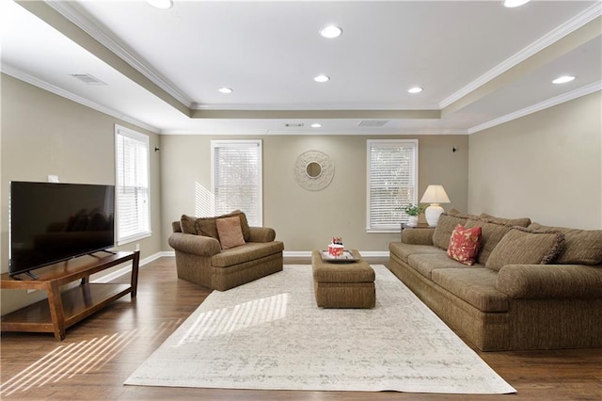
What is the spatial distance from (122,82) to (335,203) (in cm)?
388

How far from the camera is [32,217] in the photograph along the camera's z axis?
2.55m

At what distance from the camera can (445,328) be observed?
2.63 metres

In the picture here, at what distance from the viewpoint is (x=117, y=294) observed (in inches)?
125

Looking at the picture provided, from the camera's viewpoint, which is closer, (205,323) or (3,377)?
(3,377)

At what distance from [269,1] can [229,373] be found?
8.67 ft

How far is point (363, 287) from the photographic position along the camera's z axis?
3.06 m

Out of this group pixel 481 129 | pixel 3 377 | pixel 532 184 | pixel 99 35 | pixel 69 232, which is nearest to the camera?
pixel 3 377

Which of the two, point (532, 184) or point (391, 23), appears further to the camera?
point (532, 184)

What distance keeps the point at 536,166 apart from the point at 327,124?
3.07m

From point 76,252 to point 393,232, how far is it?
4.91 meters

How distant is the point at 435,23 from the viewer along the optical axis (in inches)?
92.6

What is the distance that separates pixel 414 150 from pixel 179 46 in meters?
4.46

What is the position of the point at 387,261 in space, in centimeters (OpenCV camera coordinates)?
(156, 110, 525)

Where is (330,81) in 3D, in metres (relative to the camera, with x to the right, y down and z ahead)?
(0.37, -1.48, 3.60)

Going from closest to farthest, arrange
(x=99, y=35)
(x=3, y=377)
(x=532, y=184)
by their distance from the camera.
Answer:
1. (x=3, y=377)
2. (x=99, y=35)
3. (x=532, y=184)

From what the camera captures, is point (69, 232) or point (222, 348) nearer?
point (222, 348)

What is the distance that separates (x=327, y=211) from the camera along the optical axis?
568 cm

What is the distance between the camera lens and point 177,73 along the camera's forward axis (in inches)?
133

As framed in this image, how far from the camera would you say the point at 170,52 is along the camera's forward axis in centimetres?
285

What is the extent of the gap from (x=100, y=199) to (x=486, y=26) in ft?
13.8

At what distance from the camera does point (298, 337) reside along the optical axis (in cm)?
248

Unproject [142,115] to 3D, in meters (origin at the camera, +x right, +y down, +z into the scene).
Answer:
(-2.43, -1.31, 4.45)
